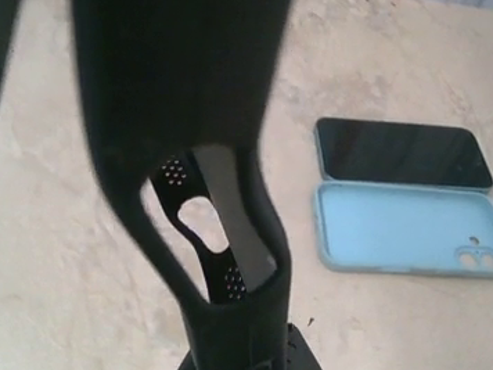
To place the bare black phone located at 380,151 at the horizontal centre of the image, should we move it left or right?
Left.
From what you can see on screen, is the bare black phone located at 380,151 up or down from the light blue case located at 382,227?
Up.
